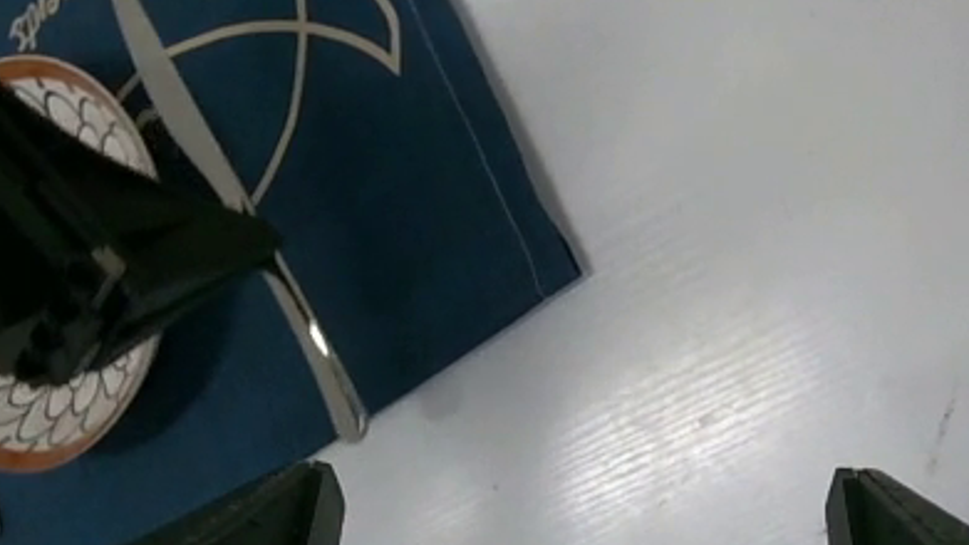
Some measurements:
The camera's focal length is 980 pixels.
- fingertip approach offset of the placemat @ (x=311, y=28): 12.9 inches
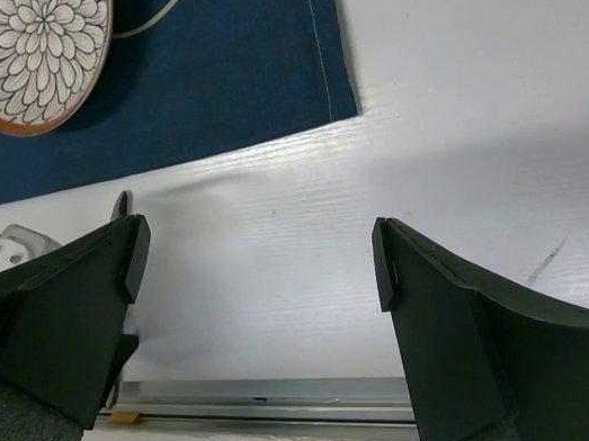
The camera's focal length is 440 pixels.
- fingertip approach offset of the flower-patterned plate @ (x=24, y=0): 11.4 inches
